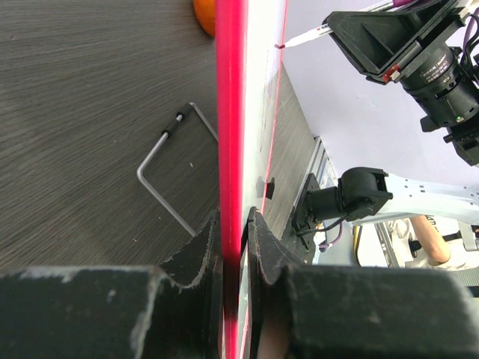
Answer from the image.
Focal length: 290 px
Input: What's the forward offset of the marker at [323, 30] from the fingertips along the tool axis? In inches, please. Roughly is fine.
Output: 10 in
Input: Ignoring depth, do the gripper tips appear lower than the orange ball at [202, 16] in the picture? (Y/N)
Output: Y
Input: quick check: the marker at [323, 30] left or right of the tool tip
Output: Right
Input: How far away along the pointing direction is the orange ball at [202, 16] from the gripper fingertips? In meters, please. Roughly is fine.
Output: 0.35 m
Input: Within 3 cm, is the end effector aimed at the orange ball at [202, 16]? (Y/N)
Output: N
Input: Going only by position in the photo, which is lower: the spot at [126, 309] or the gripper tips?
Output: The spot at [126, 309]
